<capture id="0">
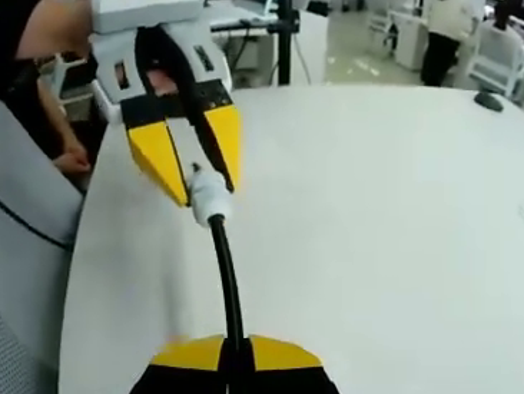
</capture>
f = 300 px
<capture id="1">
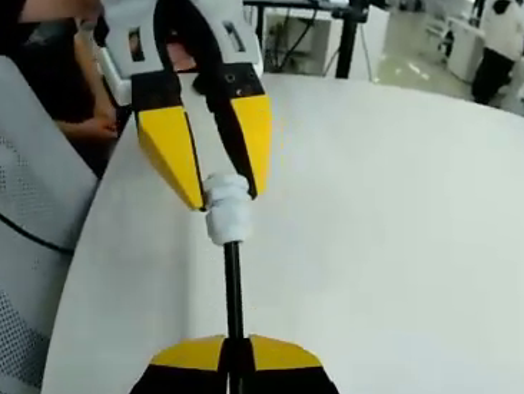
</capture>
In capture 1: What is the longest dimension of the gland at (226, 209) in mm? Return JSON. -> {"result_mm": 29}
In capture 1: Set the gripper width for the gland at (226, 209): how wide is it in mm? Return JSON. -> {"result_mm": 18}
